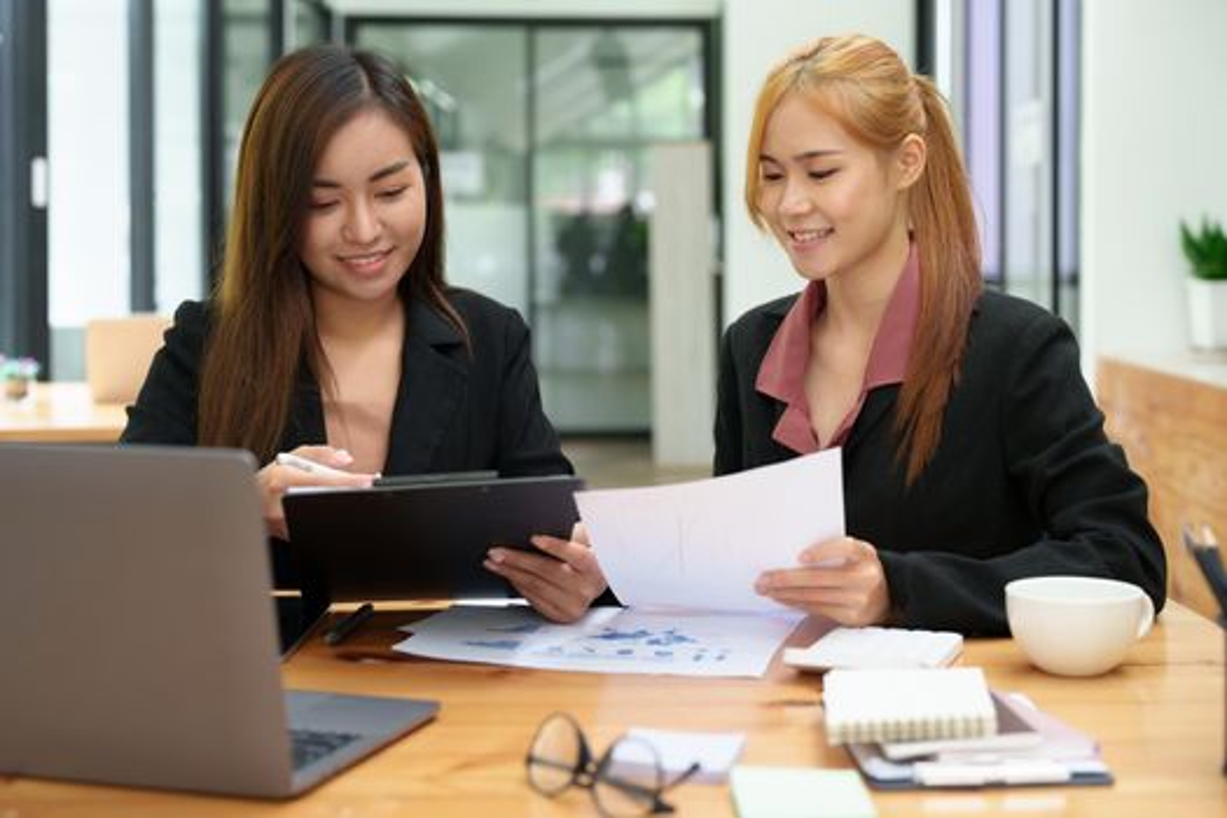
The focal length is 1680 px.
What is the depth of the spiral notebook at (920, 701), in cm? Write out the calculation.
Opposite edges: (822, 707), (994, 702)
Physical size ≈ 12.6 cm
Apparent size = √((994 - 822)² + (707 - 702)²) = 172 px
Depth = focal length · physical size / apparent size = 1680 · 12.6 / 172 = 123.1 cm
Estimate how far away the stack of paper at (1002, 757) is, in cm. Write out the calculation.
Opposite edges: (848, 749), (1094, 742)
Physical size ≈ 17.4 cm
Apparent size = √((1094 - 848)² + (749 - 742)²) = 246 px
Depth = focal length · physical size / apparent size = 1680 · 17.4 / 246 = 118.8 cm
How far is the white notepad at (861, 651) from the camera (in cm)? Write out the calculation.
Opposite edges: (783, 651), (962, 645)
Physical size ≈ 16.1 cm
Apparent size = √((962 - 783)² + (651 - 645)²) = 179 px
Depth = focal length · physical size / apparent size = 1680 · 16.1 / 179 = 151.1 cm
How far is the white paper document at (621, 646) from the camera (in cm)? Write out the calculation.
Opposite edges: (404, 631), (781, 648)
Physical size ≈ 36.8 cm
Apparent size = √((781 - 404)² + (648 - 631)²) = 377 px
Depth = focal length · physical size / apparent size = 1680 · 36.8 / 377 = 164.0 cm
